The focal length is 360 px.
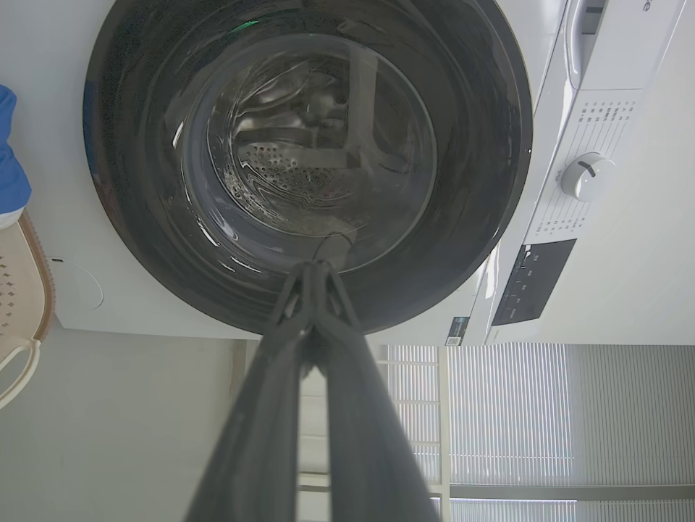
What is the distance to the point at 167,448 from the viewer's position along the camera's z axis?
3.608 feet

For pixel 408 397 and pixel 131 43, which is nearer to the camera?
pixel 131 43

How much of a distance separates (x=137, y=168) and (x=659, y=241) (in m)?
0.730

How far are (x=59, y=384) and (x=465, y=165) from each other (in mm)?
803

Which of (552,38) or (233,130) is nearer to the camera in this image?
(552,38)

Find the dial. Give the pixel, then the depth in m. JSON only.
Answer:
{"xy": [586, 176], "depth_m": 0.458}

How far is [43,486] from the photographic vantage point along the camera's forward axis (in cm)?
59.5

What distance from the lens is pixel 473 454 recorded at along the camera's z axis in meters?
1.755

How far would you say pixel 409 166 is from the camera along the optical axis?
449mm

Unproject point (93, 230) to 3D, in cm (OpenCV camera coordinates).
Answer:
(-36.4, -4.4, 47.6)

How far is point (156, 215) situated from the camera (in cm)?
42.8

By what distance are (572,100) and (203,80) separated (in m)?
0.417

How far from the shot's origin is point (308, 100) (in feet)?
1.396

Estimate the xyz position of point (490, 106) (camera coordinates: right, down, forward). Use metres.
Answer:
(0.146, -0.159, 0.371)

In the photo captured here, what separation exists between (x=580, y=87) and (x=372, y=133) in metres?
0.233

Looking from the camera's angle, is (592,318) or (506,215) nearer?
(506,215)

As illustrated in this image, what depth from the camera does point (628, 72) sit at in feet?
1.311

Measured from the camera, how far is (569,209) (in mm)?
502
